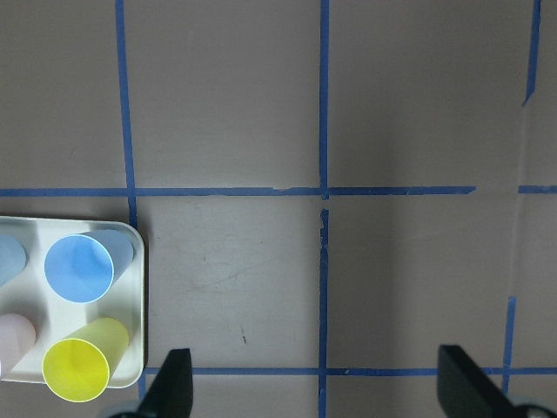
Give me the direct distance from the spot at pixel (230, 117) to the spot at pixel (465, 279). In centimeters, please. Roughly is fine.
36 centimeters
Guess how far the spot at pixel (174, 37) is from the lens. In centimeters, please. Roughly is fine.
48 centimeters
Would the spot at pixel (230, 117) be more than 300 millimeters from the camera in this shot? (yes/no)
Yes
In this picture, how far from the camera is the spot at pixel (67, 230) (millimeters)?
511 millimeters
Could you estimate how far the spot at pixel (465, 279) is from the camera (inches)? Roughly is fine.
20 inches
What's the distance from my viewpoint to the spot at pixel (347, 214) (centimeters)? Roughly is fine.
50 centimeters
